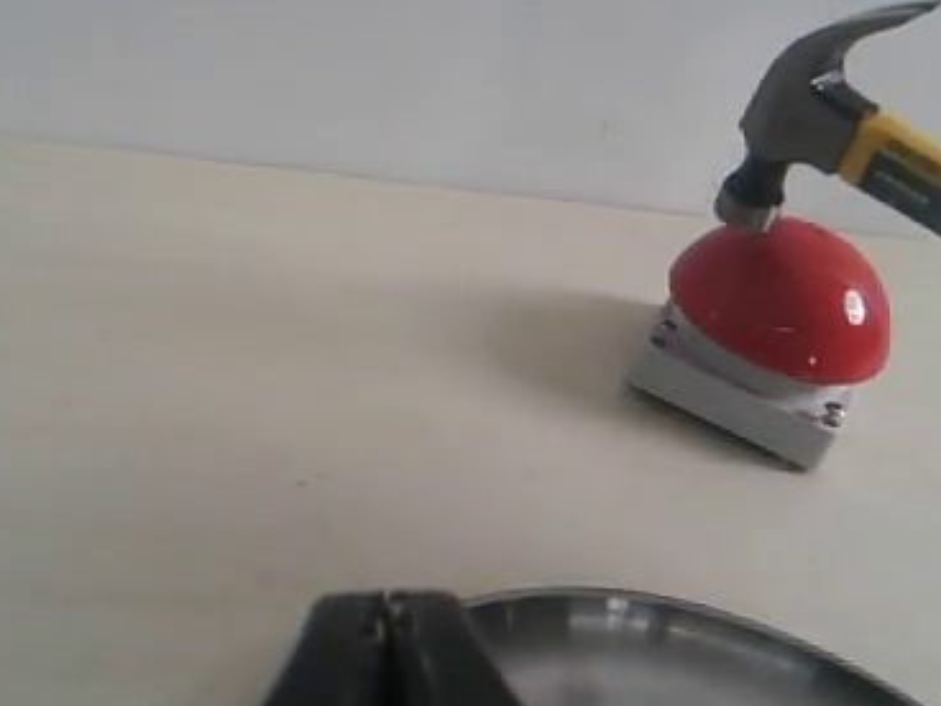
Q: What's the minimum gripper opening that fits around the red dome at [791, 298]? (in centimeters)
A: approximately 8.4cm
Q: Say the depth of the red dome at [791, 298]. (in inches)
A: approximately 19.0in
